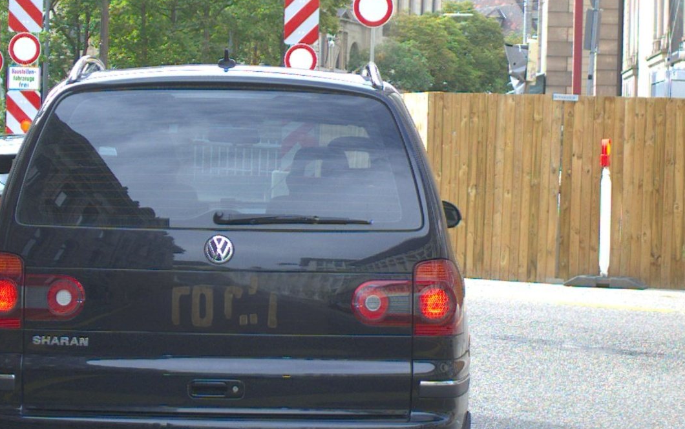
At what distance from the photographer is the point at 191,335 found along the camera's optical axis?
705 centimetres

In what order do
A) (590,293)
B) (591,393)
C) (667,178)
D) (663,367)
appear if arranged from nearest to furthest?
(591,393) → (663,367) → (590,293) → (667,178)

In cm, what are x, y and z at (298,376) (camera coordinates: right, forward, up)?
(-14, 699, -51)

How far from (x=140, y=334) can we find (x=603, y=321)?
11.7 metres

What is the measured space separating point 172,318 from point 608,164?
16.8 metres

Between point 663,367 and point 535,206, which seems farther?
point 535,206

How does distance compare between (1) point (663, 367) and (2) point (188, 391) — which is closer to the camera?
(2) point (188, 391)

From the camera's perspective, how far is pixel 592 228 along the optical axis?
23551 mm

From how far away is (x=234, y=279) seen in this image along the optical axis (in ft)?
22.9

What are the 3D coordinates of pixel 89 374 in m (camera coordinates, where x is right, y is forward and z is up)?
(-0.80, 6.97, -0.50)

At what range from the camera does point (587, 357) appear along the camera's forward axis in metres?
15.8

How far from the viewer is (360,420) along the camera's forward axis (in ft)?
23.1

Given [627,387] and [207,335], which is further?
[627,387]

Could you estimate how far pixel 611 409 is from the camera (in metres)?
12.9

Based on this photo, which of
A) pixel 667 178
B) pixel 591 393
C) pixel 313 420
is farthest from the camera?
pixel 667 178

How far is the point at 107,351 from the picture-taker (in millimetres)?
7036

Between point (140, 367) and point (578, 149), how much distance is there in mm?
16960

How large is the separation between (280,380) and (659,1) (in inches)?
1730

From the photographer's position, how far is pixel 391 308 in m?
7.05

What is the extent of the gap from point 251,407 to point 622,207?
16477 mm

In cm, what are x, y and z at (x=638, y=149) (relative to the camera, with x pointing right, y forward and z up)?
(311, 2340, 68)

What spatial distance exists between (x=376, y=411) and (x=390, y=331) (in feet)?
0.83

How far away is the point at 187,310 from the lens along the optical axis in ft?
23.0
